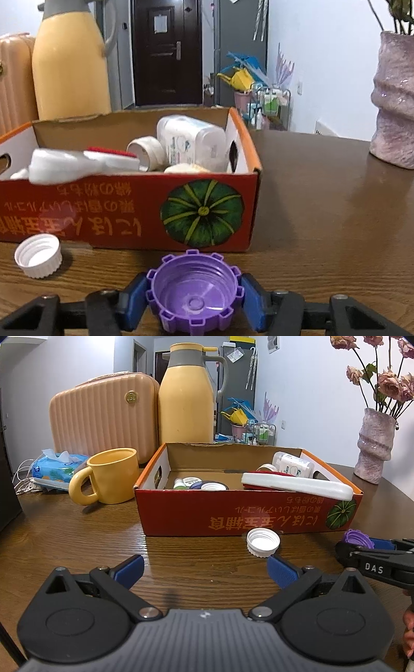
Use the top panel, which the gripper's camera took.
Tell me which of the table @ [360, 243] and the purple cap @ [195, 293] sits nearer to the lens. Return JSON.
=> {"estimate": "purple cap"}
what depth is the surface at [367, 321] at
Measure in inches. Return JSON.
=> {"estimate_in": 2.6}
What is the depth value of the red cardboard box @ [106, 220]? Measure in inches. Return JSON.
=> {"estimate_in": 7.7}
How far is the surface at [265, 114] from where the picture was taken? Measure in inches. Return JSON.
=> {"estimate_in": 75.6}
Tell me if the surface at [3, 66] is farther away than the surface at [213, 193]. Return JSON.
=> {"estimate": true}
